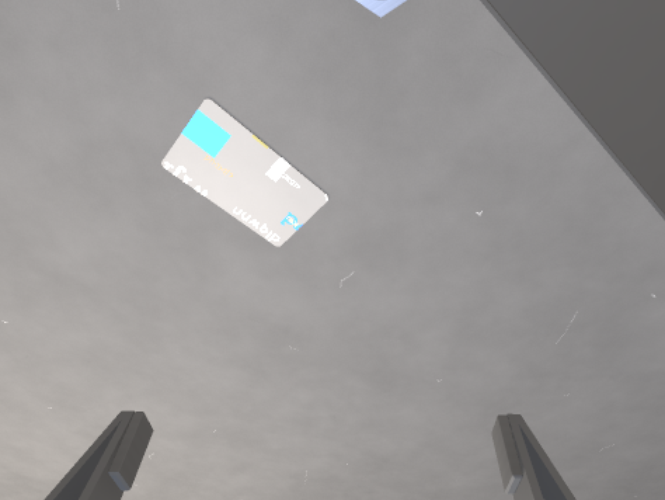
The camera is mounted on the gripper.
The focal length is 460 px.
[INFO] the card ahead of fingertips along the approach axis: 19.1 cm
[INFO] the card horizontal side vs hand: Left
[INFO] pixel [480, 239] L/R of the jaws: Right
